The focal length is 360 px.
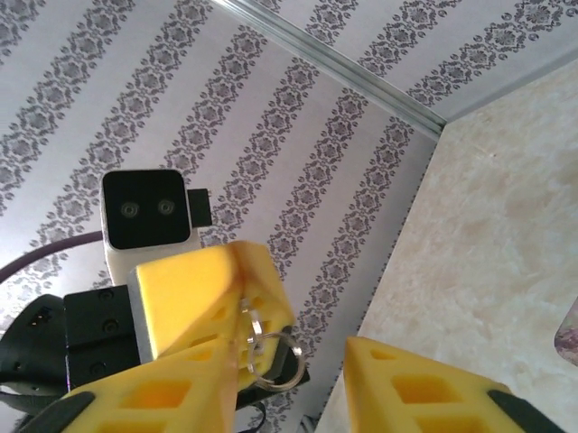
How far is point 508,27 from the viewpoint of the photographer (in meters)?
0.559

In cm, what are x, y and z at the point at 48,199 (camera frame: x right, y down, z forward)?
(-45.8, -3.9, 66.9)

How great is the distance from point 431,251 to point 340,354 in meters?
0.323

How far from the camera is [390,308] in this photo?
0.649 meters

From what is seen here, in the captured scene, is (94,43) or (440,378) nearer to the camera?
(440,378)

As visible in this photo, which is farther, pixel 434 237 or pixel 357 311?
pixel 357 311

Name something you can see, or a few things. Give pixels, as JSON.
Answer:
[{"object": "key ring", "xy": [273, 358]}]

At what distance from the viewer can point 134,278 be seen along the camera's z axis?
0.128 metres

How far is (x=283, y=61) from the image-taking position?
0.800 m

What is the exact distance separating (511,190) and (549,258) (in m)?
0.138

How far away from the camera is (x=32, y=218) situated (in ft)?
2.163

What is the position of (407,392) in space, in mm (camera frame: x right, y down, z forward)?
(24, 35, 70)

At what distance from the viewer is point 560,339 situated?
0.846 ft

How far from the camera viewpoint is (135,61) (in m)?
0.726

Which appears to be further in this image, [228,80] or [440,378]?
[228,80]

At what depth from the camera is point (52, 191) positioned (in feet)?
2.206

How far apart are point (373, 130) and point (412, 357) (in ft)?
2.681

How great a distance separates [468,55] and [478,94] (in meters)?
0.103
